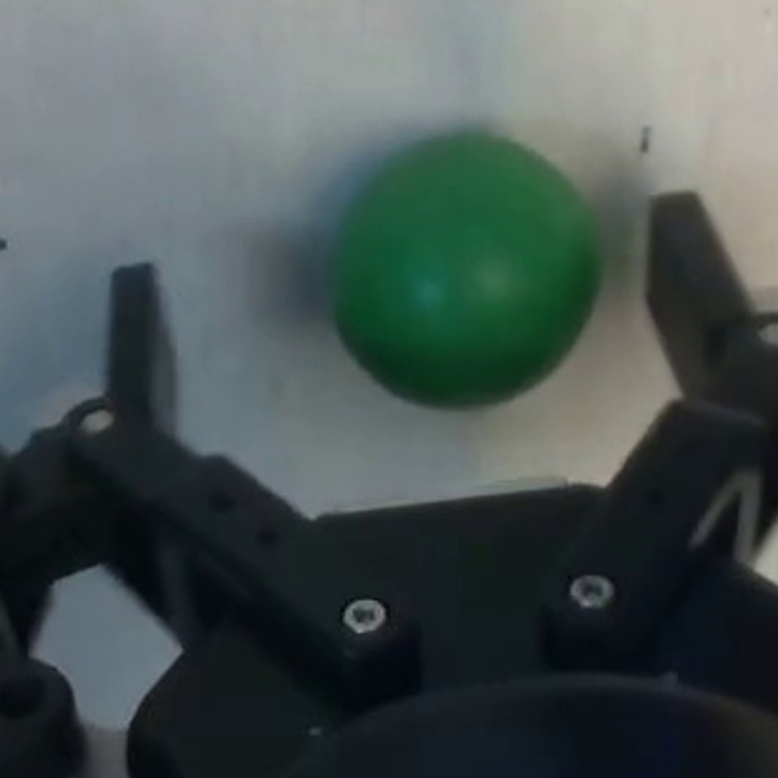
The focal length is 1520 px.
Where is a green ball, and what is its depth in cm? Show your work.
Position in the image: (464, 248)
Opposite edges: (366, 368), (562, 172)
Size in the image = sqrt((562 - 366)^2 + (368 - 172)^2) = 277 px
Physical size ≈ 4.4 cm
Distance from the camera = focal length * physical size / size in the image = 1520 * 4.4 / 277 = 24.1 cm
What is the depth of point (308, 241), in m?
0.271
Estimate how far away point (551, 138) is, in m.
0.255
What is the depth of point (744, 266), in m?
0.270
